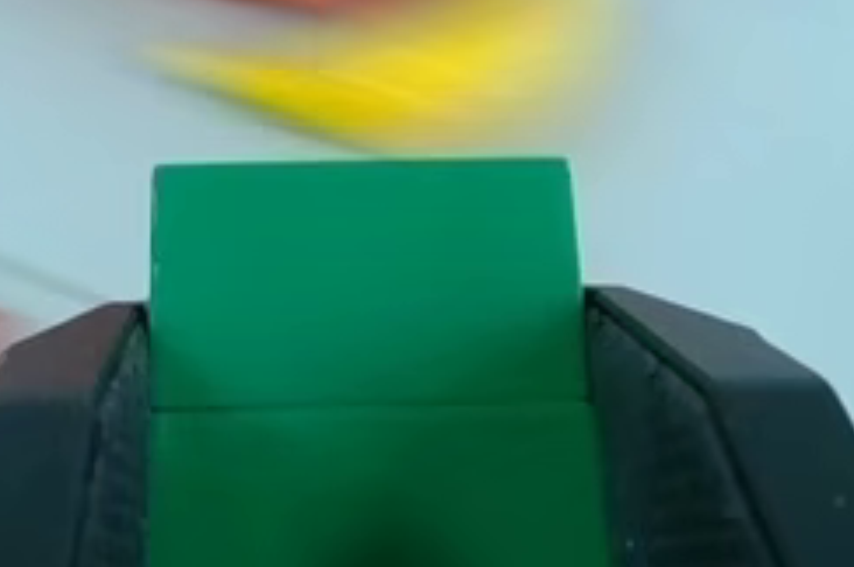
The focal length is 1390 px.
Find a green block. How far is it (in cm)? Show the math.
Position in the image: (313, 281)
Endpoints: (151, 287), (578, 280)
Span in the image = √((578 - 151)² + (287 - 280)²) = 427 px
True span ≈ 3.1 cm
Depth = focal length · true span / span in the image = 1390 · 3.1 / 427 = 10.1 cm
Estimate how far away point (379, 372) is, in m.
0.098
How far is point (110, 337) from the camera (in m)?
0.090
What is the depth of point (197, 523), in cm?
9.6
